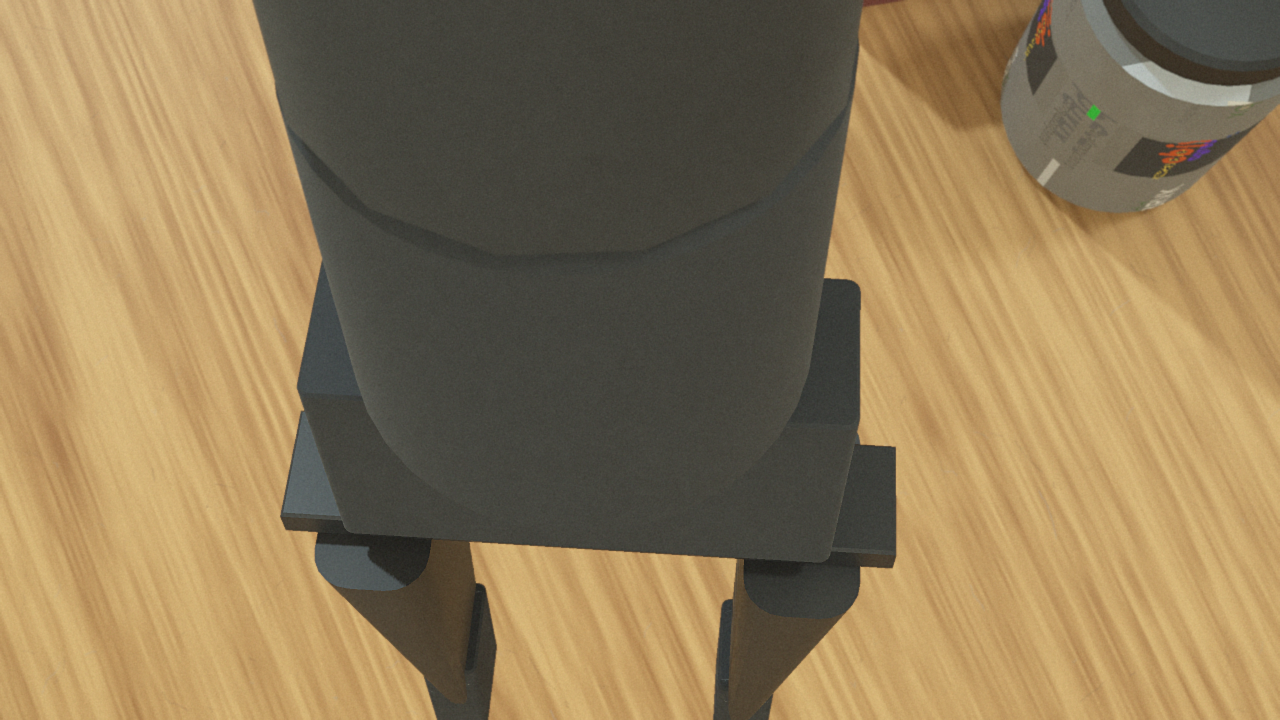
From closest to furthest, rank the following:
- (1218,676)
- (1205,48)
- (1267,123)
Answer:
(1205,48) → (1218,676) → (1267,123)

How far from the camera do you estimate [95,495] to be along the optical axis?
1.805 feet

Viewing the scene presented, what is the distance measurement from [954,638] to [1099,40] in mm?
192

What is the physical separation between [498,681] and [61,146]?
0.754ft

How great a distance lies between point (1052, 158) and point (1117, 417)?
0.283ft

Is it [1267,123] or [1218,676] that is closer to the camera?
[1218,676]

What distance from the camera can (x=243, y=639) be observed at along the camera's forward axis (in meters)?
0.54

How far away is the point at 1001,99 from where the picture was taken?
0.57m

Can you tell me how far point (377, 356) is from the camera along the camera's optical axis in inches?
7.83

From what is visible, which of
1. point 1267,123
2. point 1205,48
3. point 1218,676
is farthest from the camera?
point 1267,123

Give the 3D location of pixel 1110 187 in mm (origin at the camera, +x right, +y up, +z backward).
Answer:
(147, 54, -536)

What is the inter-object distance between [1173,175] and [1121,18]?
86 millimetres

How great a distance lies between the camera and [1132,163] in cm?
51.2

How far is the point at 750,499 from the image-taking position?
0.25 metres

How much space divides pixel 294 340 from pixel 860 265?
18.7 centimetres

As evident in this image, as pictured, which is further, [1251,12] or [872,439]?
[872,439]

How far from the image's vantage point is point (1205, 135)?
1.585 feet

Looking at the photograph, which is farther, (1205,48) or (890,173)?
(890,173)

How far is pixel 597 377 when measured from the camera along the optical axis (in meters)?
0.18

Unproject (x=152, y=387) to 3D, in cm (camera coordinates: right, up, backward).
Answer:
(-15.8, -0.9, -55.7)

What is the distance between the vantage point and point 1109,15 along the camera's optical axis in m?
0.46

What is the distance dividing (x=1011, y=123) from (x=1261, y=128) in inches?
3.45

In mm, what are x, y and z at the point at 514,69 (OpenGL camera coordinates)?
(-10, 24, -142)
